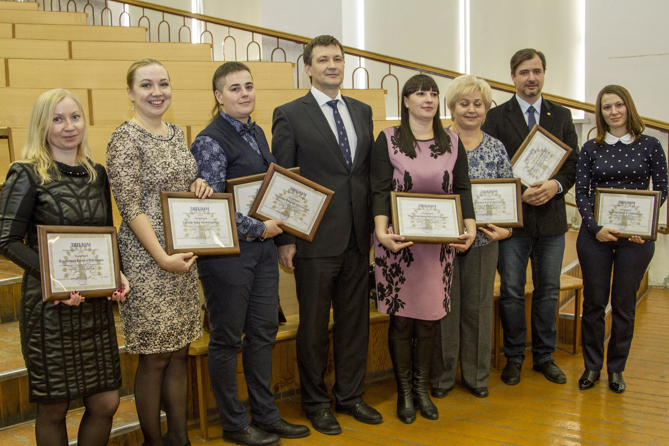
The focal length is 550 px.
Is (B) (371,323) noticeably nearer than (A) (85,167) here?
No

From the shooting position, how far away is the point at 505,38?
247 inches

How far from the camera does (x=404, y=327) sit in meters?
2.35

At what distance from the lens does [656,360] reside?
3.07 meters

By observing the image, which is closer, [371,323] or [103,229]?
[103,229]

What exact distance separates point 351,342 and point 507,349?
98 centimetres

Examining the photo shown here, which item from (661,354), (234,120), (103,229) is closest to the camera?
(103,229)

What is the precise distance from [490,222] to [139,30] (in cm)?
469

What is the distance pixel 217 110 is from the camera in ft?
6.82

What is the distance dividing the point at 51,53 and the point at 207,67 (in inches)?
52.9

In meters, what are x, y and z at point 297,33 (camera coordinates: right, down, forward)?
(-0.42, -2.14, 6.20)

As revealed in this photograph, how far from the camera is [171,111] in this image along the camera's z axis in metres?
4.09

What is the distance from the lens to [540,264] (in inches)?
110

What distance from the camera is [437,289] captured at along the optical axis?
2.30m

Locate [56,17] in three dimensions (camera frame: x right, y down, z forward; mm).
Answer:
(-2944, -2170, 5805)

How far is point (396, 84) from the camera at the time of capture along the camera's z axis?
6.72 metres

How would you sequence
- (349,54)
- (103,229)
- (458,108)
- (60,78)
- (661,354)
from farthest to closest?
(349,54) → (60,78) → (661,354) → (458,108) → (103,229)

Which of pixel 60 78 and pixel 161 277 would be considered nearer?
pixel 161 277

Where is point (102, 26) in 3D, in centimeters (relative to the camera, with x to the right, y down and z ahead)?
(-234, -198, 554)

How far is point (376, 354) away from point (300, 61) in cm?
462

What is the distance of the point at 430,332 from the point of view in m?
2.37

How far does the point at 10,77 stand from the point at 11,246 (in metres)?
2.98

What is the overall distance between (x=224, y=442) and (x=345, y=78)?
17.6 feet
